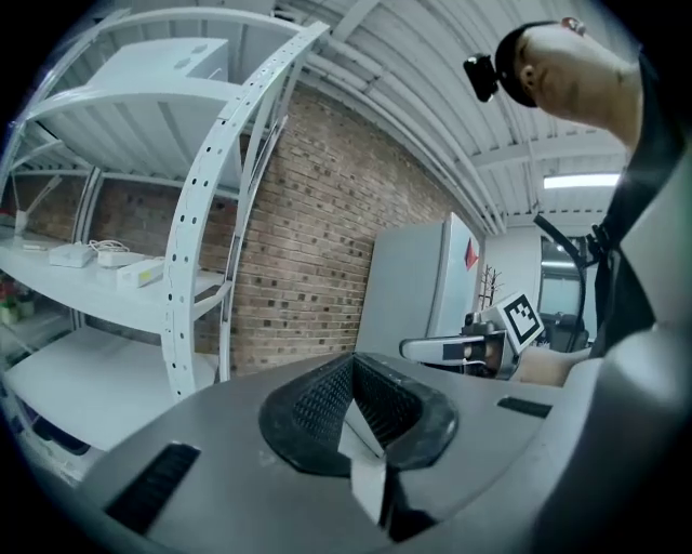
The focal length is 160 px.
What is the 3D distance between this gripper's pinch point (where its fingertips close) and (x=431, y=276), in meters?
0.723

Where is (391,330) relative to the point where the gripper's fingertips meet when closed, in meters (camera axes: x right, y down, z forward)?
(0.230, 0.256, 0.757)

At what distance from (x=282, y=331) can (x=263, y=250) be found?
48.9cm

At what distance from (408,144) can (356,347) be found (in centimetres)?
192.8

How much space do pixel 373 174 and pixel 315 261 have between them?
83.9 cm

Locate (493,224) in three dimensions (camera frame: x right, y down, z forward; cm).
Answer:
(256.7, -90.3, 227.5)

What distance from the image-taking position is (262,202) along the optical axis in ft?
2.607

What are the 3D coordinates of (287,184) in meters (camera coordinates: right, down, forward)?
(-0.364, -0.533, 0.852)

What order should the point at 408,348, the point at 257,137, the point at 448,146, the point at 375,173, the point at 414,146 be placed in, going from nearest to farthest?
1. the point at 408,348
2. the point at 257,137
3. the point at 375,173
4. the point at 414,146
5. the point at 448,146

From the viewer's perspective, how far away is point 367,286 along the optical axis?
1.217 meters

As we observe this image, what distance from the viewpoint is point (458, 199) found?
6.565ft

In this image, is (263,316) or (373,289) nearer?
(263,316)

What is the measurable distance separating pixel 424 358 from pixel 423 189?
1.821m

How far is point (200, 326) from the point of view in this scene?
666 millimetres

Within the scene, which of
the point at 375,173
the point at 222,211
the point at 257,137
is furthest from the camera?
the point at 375,173

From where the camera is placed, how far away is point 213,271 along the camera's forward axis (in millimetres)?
695

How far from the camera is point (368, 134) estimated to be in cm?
111.6

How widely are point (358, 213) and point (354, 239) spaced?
0.639 feet

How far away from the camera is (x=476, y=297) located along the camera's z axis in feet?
8.456

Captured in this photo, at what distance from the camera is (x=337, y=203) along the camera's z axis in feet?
3.397

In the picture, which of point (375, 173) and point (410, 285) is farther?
point (375, 173)

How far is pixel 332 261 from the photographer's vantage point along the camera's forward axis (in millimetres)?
1052

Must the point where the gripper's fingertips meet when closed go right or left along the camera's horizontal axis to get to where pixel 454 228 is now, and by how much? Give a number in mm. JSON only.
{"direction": "right", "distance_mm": 495}

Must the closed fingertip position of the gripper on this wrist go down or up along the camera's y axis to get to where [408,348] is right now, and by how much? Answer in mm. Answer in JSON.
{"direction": "down", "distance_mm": 40}

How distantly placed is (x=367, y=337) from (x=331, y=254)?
0.586 metres

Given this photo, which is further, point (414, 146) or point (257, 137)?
point (414, 146)

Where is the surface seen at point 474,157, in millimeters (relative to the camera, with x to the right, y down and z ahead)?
(1563, -1477, 1476)
